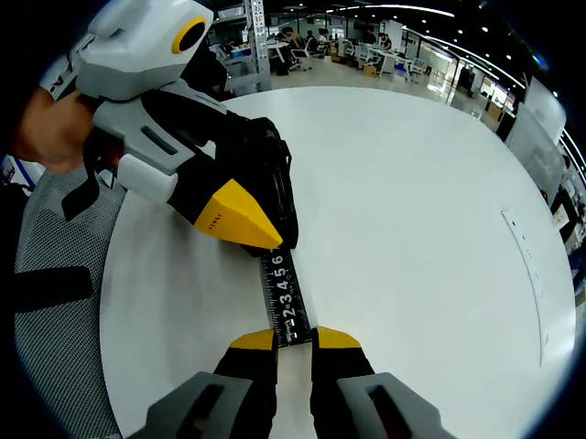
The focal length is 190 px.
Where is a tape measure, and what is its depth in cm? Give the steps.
Position in the image: (286, 306)
Opposite edges: (266, 302), (301, 293)
Size in the image = √((301 - 266)² + (302 - 293)²) = 36 px
Physical size ≈ 2.3 cm
Depth = focal length · physical size / size in the image = 190 · 2.3 / 36 = 12.1 cm
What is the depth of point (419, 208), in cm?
17.5
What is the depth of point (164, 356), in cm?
11.2
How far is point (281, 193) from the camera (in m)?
0.123
